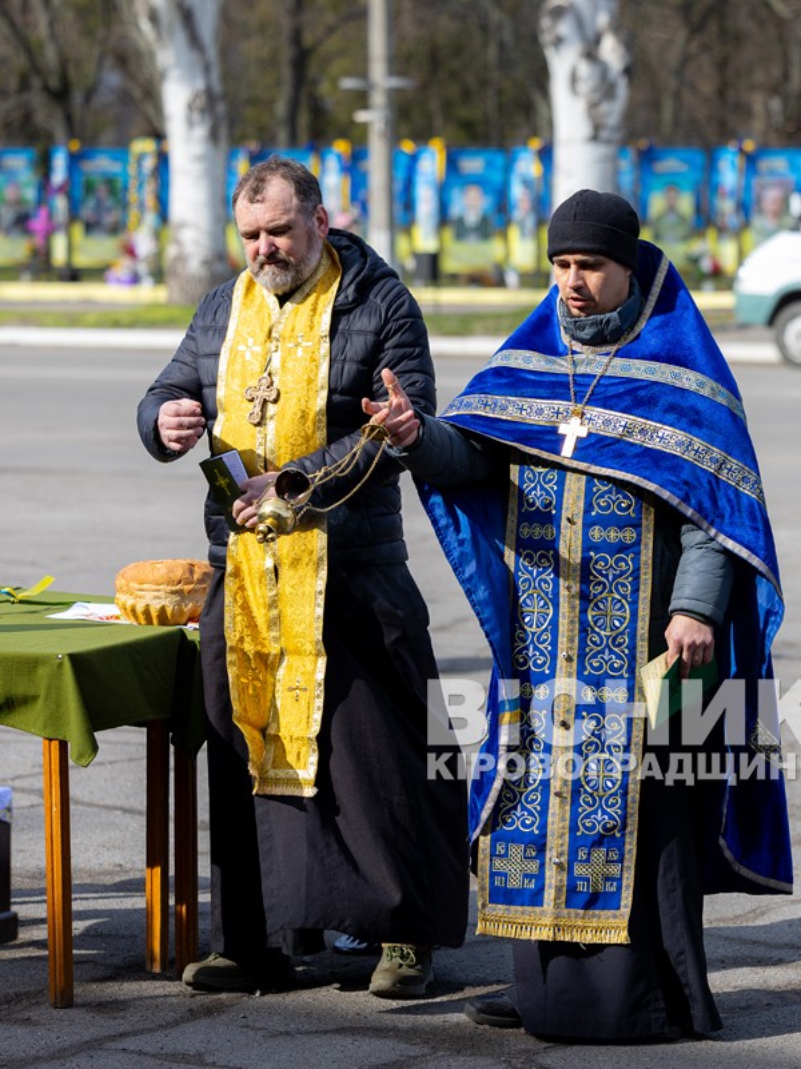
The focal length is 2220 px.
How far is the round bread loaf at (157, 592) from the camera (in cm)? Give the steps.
Edges: (115, 592), (207, 592)
True size ≈ 21.5 cm
Size in the image = 207 - 115 = 92 px
Distance = focal length × true size / size in the image = 2220 × 21.5 / 92 = 518.8 cm
